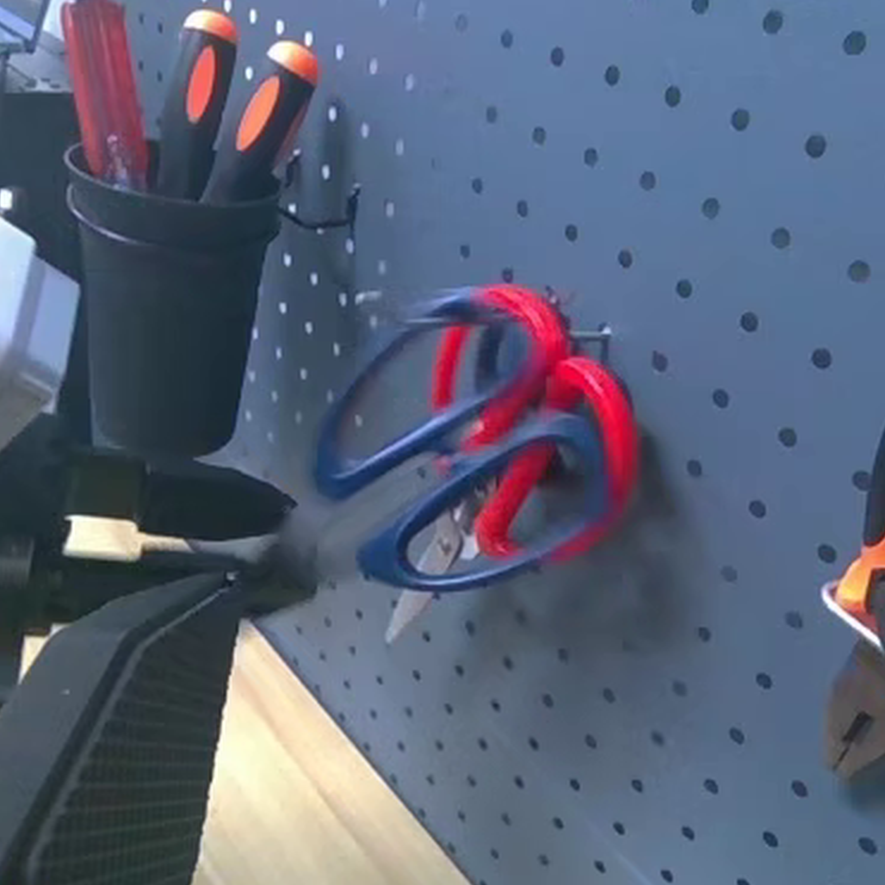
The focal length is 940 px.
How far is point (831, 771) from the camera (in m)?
0.266
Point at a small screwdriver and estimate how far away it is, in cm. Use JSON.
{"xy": [261, 144], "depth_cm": 35.6}
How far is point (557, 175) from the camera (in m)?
0.289
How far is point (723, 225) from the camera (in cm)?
24.8
